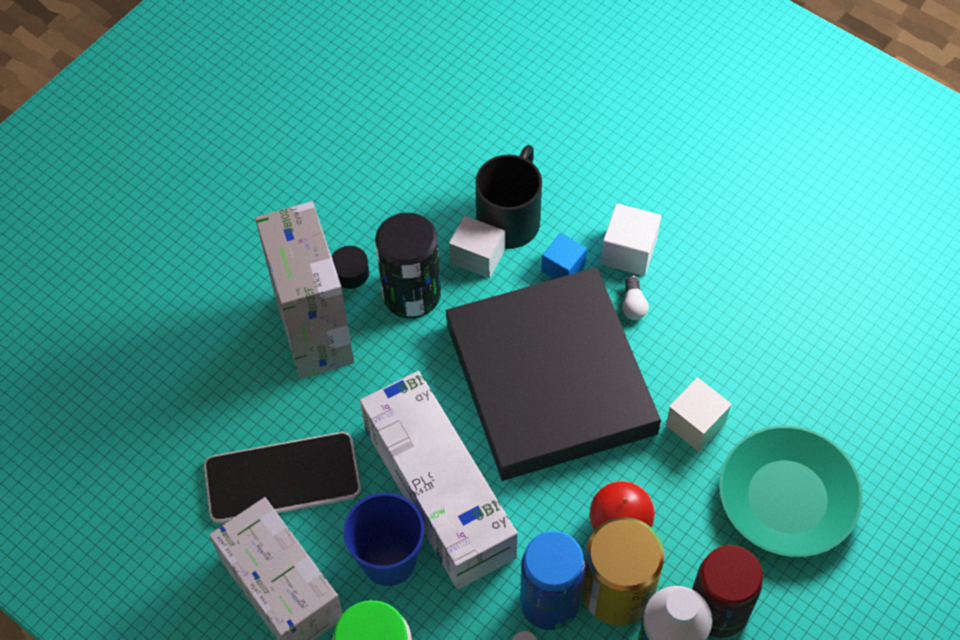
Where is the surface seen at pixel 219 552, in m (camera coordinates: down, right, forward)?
(0.231, -0.258, 1.499)

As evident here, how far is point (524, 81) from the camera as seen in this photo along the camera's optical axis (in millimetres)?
1845

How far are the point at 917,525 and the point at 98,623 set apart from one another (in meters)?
0.84

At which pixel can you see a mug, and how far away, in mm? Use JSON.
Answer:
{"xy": [510, 190], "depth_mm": 1750}

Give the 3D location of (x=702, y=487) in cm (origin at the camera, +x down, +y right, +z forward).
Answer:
(17.5, 23.3, 158.0)

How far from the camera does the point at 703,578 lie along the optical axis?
142.2cm

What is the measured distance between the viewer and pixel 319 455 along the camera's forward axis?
1.59m

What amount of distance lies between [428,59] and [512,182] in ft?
0.76

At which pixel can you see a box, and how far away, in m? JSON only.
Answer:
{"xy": [306, 289], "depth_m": 1.511}

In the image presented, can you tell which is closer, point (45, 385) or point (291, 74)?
point (45, 385)

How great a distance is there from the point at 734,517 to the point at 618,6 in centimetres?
70.2

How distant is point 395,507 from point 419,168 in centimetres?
46.0

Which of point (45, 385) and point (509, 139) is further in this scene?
point (509, 139)

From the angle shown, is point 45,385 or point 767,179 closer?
point 45,385

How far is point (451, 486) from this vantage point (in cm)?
150.8

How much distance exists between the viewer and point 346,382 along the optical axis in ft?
5.40

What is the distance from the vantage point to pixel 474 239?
1.68 m

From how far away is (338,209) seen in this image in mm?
1756

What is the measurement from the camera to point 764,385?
1.64 m
